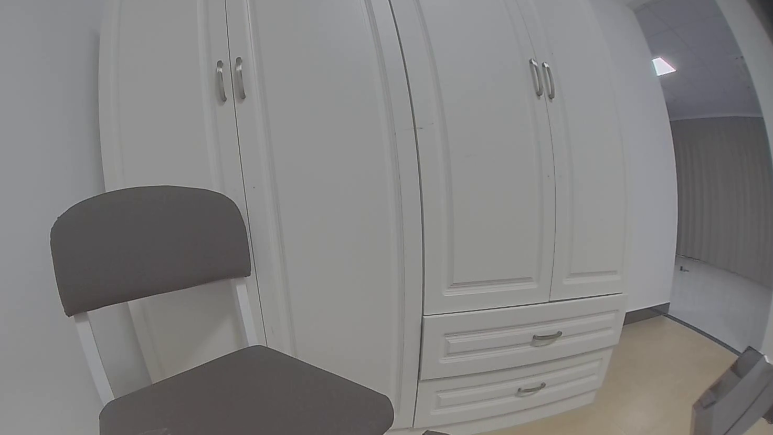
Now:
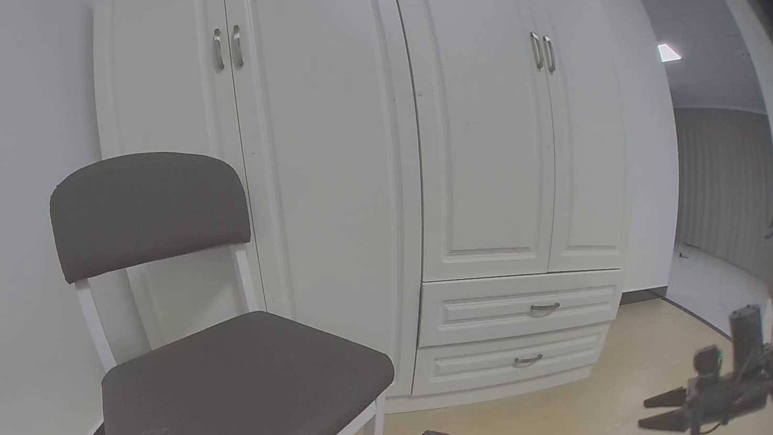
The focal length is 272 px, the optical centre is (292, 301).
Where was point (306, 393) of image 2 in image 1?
out of view
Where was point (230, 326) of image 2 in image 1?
[229, 361]
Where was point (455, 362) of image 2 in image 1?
[457, 394]
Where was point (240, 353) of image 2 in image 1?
[238, 392]
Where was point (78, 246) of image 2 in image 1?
[78, 280]
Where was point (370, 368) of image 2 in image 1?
[371, 410]
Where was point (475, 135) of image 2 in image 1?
[476, 166]
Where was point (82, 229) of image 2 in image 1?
[82, 263]
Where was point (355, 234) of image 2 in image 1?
[355, 268]
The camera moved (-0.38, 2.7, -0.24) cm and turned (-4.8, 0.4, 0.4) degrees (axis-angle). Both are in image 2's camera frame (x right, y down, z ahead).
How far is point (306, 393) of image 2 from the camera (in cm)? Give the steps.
In image 1: out of view, so can't triangulate
Depth ≈ 33.5 cm
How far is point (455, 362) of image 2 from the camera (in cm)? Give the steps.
In image 1: (457, 394)
Lens distortion: too large to triangulate
Depth ≈ 71.7 cm
